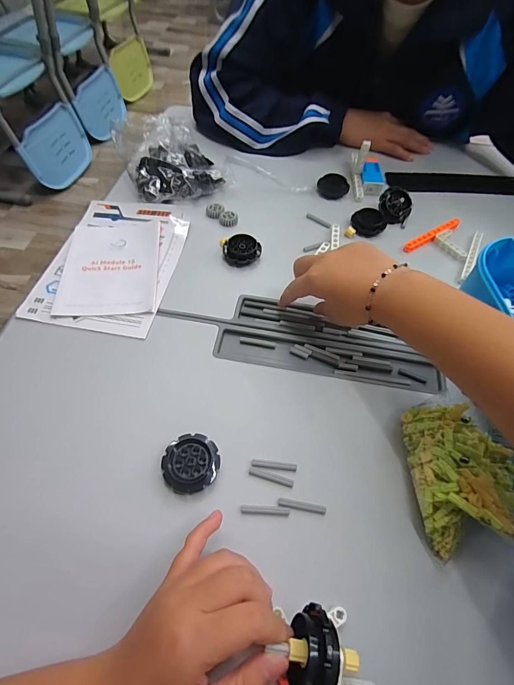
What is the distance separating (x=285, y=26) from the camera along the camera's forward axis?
1.822 ft

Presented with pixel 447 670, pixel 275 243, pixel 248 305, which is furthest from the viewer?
pixel 275 243

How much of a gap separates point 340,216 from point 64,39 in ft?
5.138

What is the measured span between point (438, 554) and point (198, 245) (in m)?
0.407

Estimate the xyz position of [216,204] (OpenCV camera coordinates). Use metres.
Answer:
(-0.057, -0.192, 0.503)

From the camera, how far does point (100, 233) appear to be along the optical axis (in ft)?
1.527

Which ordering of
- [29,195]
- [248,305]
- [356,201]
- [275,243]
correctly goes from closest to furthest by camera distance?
1. [248,305]
2. [275,243]
3. [356,201]
4. [29,195]

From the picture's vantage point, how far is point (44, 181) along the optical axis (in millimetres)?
1324

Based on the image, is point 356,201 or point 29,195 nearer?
point 356,201

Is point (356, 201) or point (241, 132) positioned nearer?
point (356, 201)

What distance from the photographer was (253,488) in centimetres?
31.1

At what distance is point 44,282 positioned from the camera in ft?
1.371

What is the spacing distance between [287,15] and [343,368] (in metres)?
0.549

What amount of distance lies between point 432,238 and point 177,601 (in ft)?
1.635

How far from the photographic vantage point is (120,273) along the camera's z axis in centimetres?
43.3

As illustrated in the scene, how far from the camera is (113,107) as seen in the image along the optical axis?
1594 mm

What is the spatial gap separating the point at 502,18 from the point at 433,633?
717 mm

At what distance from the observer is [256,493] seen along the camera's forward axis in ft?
1.015

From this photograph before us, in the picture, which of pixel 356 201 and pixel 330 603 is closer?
pixel 330 603

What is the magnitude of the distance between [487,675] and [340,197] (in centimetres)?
53.2

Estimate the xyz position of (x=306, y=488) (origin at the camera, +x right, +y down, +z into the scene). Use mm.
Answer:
(43, 126, 312)

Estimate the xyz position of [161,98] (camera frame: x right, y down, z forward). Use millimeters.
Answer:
(-496, -1265, 1876)

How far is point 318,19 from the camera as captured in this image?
0.550 meters
